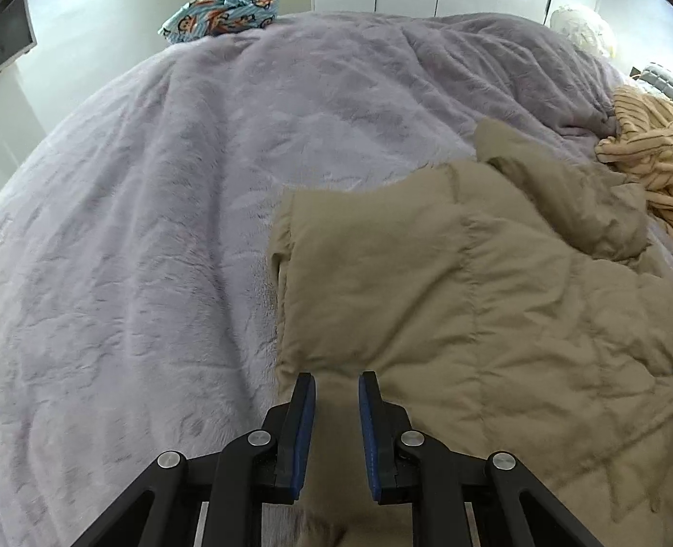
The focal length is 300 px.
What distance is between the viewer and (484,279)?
5.37 inches

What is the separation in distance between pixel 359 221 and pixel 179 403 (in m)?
0.131

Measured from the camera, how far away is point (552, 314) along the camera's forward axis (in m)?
0.131

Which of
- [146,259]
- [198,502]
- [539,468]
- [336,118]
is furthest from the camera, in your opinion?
[336,118]

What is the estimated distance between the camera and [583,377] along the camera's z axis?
112mm

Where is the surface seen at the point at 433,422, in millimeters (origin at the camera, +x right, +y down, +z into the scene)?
(42, 63, 110)

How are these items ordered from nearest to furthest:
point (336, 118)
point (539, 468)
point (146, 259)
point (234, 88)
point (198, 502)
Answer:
point (198, 502), point (539, 468), point (146, 259), point (336, 118), point (234, 88)

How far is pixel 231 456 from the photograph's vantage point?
6.1 centimetres

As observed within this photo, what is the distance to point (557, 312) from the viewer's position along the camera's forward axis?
0.133 m

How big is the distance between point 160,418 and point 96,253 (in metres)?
0.148

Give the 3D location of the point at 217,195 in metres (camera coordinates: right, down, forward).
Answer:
(-0.096, -0.065, 0.223)

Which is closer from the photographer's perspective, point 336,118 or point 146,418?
point 146,418

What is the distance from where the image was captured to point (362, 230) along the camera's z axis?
0.138m

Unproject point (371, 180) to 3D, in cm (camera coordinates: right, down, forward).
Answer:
(2.9, -7.7, 23.7)

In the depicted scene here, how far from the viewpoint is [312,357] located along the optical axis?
0.406 ft

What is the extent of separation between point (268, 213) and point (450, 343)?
0.515 feet

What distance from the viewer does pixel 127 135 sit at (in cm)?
26.9

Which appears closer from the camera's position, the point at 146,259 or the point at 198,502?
the point at 198,502

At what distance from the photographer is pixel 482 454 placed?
9.9 centimetres

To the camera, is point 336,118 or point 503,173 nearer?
point 503,173

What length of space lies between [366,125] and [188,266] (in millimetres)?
225

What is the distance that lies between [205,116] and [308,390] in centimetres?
30.0

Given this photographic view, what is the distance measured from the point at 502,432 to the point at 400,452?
0.227 ft
